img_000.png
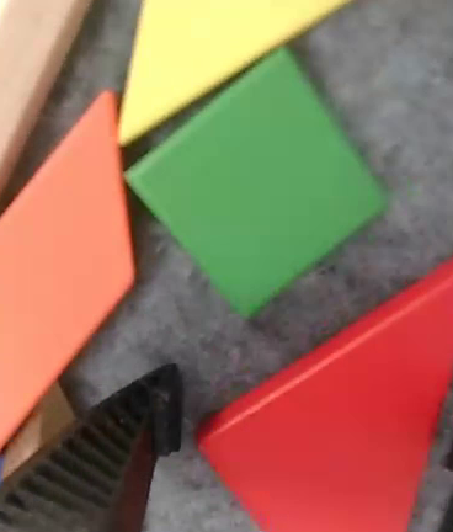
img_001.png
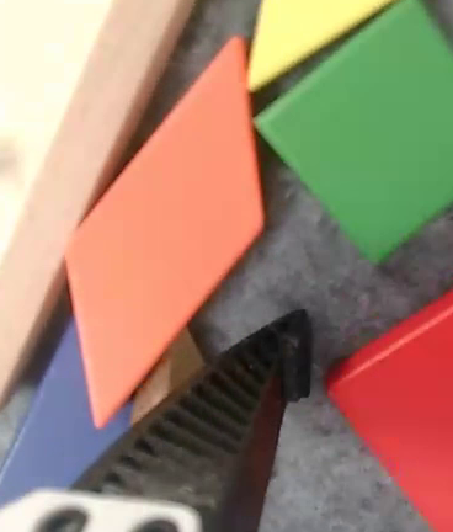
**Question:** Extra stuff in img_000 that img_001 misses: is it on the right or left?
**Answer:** right

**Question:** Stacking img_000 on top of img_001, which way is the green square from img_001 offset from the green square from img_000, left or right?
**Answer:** right

